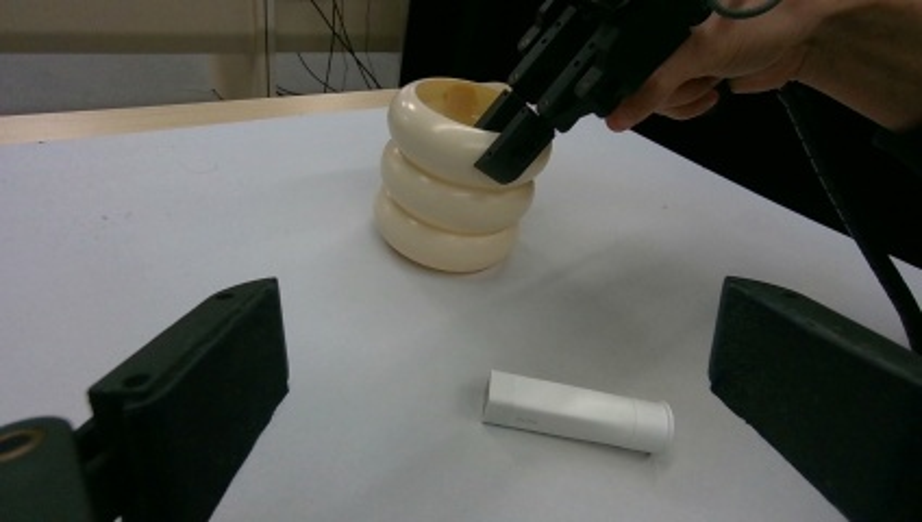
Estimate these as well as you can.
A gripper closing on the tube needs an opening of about 25 mm.
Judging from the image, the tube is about 91 mm long.
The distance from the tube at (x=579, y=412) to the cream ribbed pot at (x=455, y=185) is 142 mm.
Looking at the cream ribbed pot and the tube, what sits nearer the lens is the tube.
